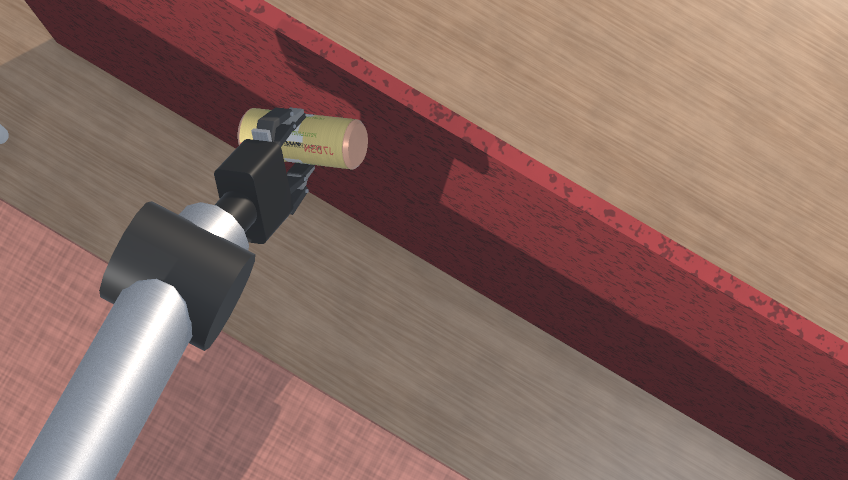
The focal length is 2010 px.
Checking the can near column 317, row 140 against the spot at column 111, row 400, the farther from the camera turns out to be the can near column 317, row 140.
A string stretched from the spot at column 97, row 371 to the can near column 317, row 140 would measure 1.3 feet.
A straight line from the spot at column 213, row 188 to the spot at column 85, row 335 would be 3.1 feet long.
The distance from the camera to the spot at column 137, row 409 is 6.0 feet.
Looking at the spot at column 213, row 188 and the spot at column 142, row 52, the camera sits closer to the spot at column 142, row 52.
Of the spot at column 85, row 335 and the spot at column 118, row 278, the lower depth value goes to the spot at column 118, row 278.
